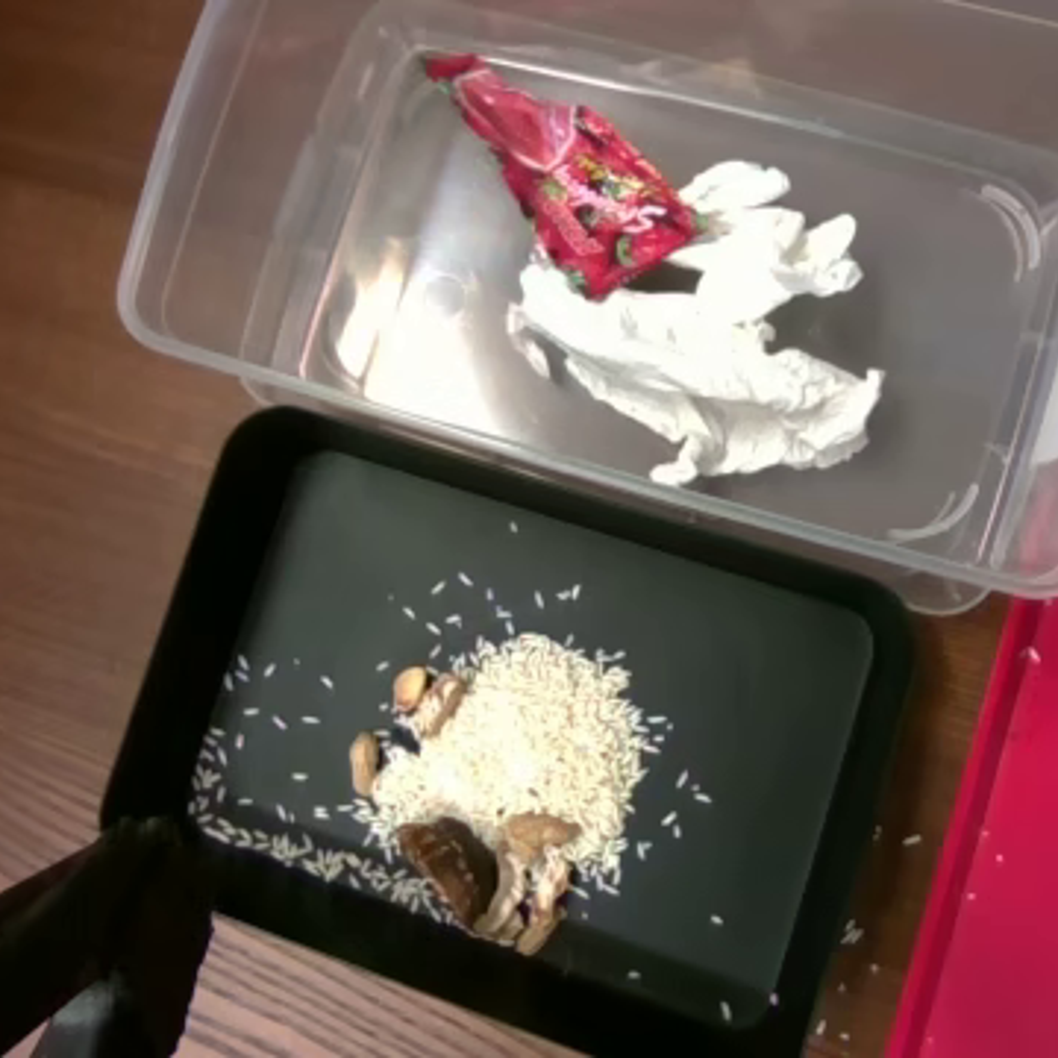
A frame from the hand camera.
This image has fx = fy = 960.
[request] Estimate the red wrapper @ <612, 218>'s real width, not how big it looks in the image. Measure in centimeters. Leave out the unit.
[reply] 4.5
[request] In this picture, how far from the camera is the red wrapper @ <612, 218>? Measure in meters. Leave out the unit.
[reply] 0.362
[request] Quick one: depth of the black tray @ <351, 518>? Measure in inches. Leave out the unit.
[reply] 15.5
